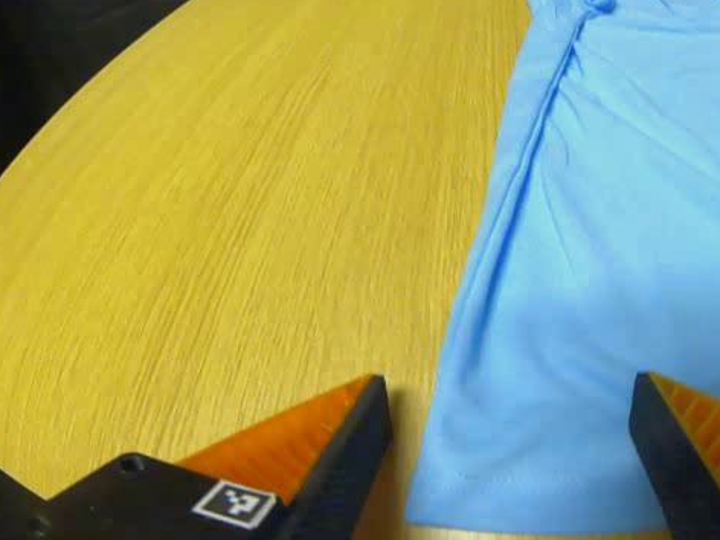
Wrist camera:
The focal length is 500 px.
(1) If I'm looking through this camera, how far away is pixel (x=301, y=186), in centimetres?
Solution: ~24.0 cm.
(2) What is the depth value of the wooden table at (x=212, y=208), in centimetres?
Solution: ~24.7 cm.
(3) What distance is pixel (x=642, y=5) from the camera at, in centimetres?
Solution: ~27.8 cm.
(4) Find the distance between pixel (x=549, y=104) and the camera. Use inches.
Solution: ~8.9 in.
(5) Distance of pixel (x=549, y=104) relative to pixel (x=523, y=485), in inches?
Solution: ~8.2 in.
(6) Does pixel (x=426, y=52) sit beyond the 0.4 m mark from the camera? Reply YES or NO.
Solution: NO.
